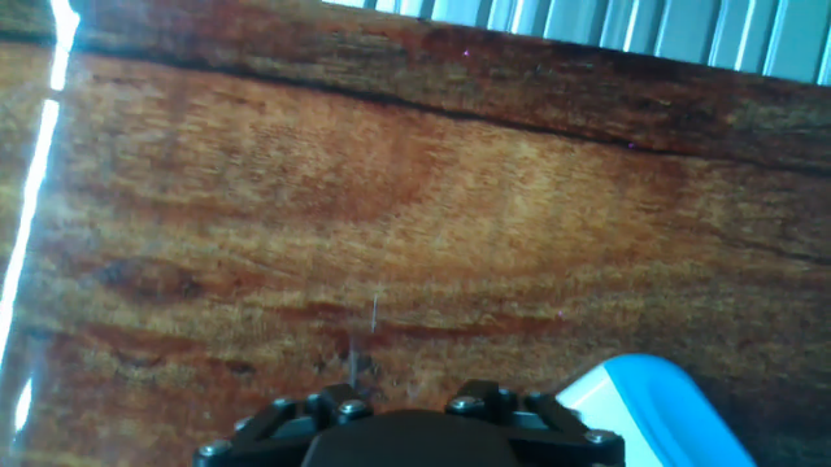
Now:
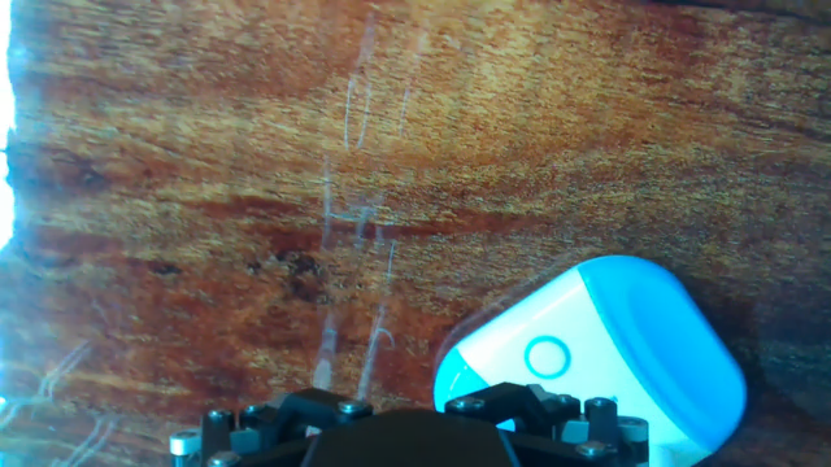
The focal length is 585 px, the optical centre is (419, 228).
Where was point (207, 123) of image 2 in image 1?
[293, 242]
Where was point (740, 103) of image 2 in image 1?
[721, 228]
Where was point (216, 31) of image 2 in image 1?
[308, 171]
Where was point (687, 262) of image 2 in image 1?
[695, 362]
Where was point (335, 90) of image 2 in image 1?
[398, 215]
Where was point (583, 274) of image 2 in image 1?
[609, 370]
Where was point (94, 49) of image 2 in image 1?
[209, 184]
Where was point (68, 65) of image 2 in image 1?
[185, 195]
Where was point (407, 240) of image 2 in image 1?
[453, 341]
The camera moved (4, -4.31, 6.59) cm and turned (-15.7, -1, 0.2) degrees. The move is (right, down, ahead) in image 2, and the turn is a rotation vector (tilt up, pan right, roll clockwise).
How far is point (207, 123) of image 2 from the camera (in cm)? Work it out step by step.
Match in image 1: (293, 242)
Lens distortion: small
Without the rotation = (293, 242) rotated by (15.7, 1, -0.2) degrees = (300, 79)
Shift in x = 300 - 207 = 93 px
Pixels from centre = 300 - 419 = -119 px
Depth = (focal length * move right - pixels from centre * move ahead) / shift = (585 * 4 - (-119) * 6.59) / 93 = (2340 - (-784.21)) / 93 = 3124.21 / 93 = 33.6 cm
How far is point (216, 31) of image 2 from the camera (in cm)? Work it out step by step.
Match in image 1: (308, 171)
Lens distortion: small
Without the rotation = (308, 171) rotated by (15.7, 1, -0.2) degrees = (311, 1)
Shift in x = 311 - 216 = 95 px
Pixels from centre = 311 - 419 = -108 px
Depth = (focal length * move right - pixels from centre * move ahead) / shift = (585 * 4 - (-108) * 6.59) / 95 = (2340 - (-711.72)) / 95 = 3051.72 / 95 = 32.1 cm
